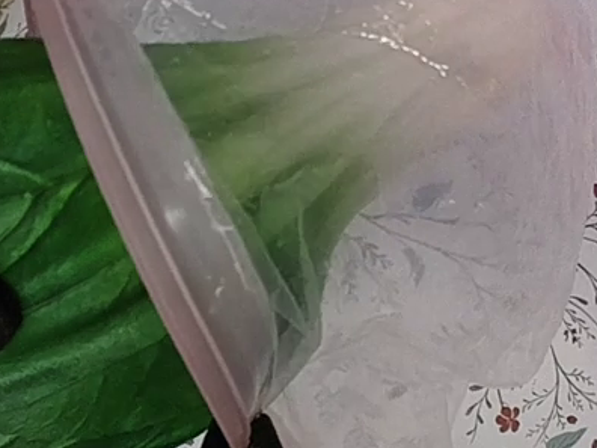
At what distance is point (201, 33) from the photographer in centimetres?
29.5

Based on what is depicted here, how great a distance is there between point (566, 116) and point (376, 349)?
0.20m

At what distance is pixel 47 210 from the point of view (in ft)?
0.29

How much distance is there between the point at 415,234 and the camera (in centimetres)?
29.5

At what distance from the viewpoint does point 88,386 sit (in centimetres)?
9.7

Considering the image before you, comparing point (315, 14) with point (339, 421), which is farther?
point (315, 14)

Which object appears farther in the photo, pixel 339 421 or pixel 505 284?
pixel 505 284

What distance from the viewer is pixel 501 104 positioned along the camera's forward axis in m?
0.31

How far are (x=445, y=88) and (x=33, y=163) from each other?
0.888 ft

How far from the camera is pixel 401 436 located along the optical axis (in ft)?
0.95

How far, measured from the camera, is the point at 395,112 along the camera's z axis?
0.30 m

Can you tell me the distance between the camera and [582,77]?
0.32 meters

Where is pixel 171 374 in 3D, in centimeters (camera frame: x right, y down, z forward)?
(-2.7, 3.3, 10.6)

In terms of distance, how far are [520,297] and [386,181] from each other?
115mm

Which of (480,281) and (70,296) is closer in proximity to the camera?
(70,296)

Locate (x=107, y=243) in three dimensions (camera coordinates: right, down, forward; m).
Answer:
(-0.037, 0.004, 0.095)

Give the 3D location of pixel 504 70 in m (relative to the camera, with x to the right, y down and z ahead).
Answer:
(0.137, -0.097, 0.310)

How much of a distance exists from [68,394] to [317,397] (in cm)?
20.2

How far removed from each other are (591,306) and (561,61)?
0.17 m

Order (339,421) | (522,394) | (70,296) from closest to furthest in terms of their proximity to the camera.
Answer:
(70,296), (339,421), (522,394)

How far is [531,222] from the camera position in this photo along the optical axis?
308 millimetres

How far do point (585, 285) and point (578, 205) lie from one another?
2.09 inches

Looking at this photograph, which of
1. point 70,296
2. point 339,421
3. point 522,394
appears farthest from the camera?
point 522,394
